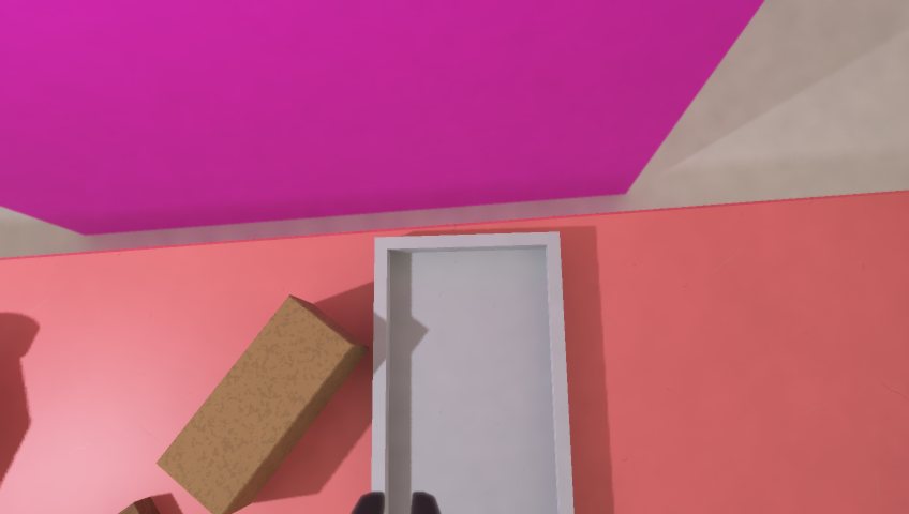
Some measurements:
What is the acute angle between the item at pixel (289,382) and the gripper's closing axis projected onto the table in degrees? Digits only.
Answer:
53
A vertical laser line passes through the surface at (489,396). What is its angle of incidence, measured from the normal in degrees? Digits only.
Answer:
0
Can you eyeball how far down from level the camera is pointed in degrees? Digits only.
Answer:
78
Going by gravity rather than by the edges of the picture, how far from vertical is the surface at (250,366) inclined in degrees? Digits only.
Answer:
90
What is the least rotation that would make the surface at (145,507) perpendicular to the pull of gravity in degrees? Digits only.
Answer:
90
